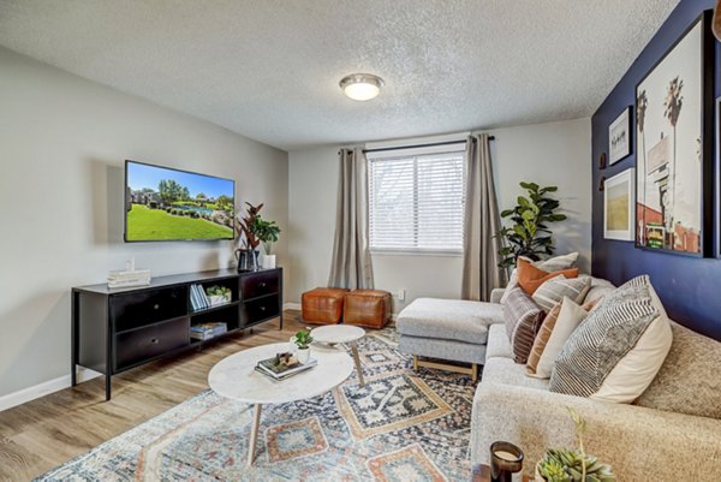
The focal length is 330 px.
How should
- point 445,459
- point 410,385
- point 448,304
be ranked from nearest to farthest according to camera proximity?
1. point 445,459
2. point 410,385
3. point 448,304

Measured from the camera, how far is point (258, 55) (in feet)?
7.61

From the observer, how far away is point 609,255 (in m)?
2.91

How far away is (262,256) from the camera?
14.6 ft

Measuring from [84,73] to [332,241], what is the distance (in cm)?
314

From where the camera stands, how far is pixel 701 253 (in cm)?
151

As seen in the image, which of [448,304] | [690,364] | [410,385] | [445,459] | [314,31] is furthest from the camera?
[448,304]

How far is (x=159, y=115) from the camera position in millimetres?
3256

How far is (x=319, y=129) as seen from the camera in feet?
13.1

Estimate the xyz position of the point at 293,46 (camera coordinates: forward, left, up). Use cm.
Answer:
(220, 44, 129)

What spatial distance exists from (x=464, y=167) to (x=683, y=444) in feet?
11.5

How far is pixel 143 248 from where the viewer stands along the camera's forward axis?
3.16 m

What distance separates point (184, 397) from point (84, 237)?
155 centimetres

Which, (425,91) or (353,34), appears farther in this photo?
(425,91)

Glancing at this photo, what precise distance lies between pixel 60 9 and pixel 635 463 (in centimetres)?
328

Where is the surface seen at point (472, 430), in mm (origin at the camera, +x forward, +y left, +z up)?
(1221, -413, -698)

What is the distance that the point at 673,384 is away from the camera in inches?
43.6

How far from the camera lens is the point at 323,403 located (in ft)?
7.59

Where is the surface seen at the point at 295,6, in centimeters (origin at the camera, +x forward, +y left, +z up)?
(182, 36, 128)

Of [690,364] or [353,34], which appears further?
[353,34]

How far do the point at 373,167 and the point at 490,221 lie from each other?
174 centimetres

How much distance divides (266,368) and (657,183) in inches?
98.1

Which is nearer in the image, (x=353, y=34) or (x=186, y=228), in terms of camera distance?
(x=353, y=34)
